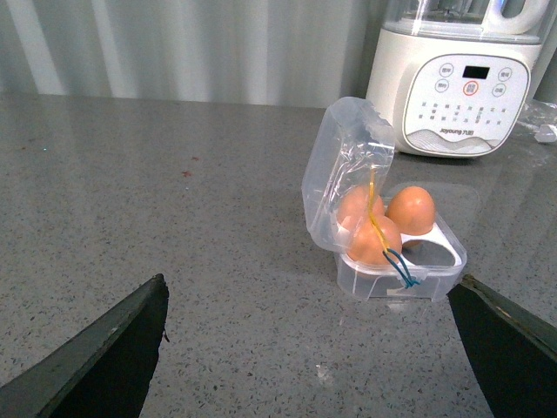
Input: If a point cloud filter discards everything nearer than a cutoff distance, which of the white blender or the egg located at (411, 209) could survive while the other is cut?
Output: the white blender
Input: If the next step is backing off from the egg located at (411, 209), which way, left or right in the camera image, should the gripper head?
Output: left
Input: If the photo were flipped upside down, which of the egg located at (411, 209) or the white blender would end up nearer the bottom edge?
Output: the white blender
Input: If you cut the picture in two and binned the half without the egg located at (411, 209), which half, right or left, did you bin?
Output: left
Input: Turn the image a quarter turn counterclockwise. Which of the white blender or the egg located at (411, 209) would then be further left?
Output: the white blender
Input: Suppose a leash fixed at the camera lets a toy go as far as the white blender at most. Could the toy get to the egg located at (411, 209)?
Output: yes
